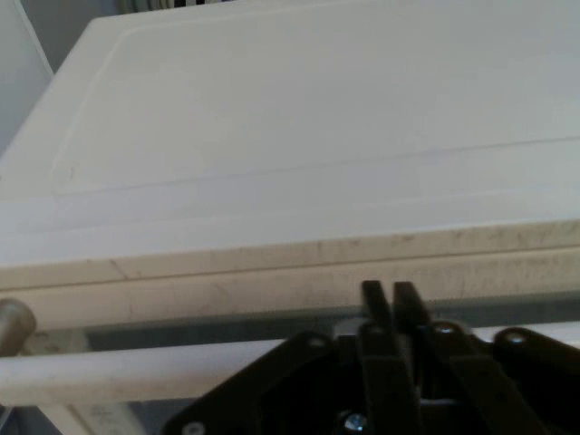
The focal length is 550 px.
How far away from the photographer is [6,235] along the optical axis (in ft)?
0.922

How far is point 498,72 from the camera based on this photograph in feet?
1.093

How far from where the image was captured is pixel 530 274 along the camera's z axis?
25.7cm

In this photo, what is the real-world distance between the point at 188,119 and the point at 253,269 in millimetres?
129

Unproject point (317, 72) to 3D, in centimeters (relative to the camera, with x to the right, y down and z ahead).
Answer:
(1.8, -9.7, 36.7)

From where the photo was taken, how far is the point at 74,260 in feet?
0.855

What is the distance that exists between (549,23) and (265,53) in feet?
0.636

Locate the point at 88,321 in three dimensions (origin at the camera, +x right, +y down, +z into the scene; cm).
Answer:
(-10.4, 5.4, 28.4)

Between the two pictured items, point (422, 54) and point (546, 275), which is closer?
point (546, 275)

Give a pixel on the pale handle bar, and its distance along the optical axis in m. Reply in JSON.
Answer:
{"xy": [136, 367], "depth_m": 0.228}

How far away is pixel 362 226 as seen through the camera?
251 millimetres

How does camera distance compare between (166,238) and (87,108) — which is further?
(87,108)

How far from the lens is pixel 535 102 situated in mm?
305

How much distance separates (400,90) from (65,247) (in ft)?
0.687

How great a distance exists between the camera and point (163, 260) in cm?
25.8

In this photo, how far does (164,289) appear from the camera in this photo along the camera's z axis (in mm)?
270

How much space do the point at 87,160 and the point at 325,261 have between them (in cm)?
16.1
